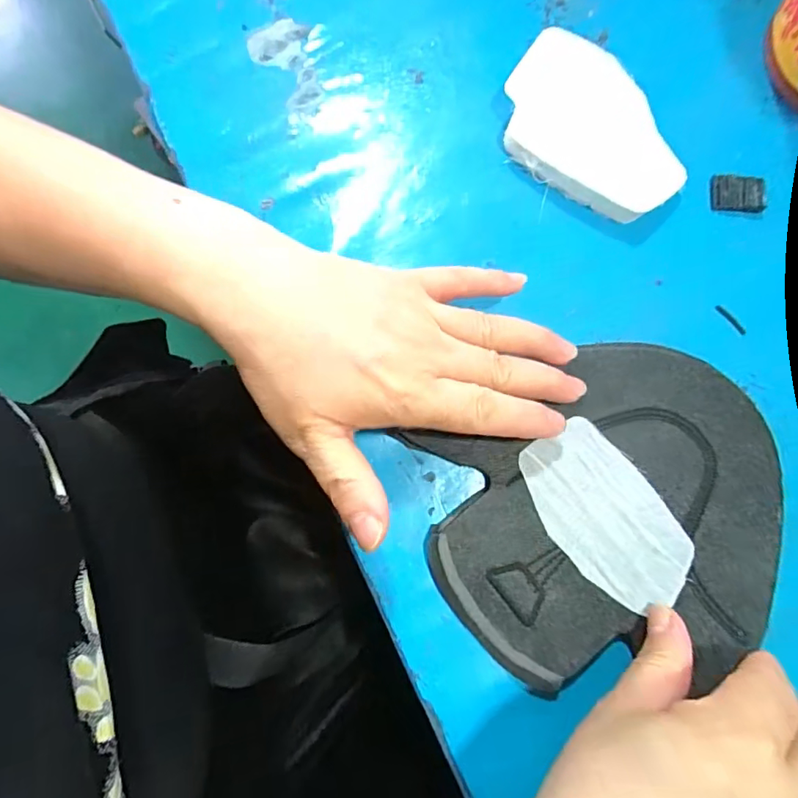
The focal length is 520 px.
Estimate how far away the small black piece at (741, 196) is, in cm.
28.3
